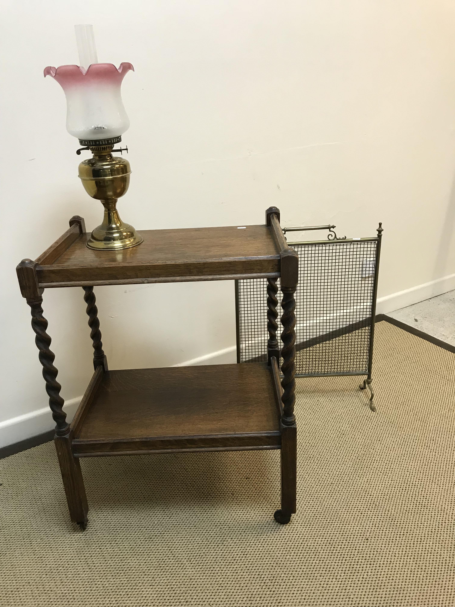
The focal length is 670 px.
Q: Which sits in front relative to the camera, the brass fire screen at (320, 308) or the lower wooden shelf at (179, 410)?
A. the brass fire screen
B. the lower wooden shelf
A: B.
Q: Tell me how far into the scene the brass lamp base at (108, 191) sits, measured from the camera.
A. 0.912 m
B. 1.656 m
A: B.
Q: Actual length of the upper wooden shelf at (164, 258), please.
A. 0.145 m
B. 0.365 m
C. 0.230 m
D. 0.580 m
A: D.
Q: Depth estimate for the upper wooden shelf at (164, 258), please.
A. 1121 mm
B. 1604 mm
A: B.
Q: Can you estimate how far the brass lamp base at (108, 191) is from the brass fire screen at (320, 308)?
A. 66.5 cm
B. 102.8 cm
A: B.
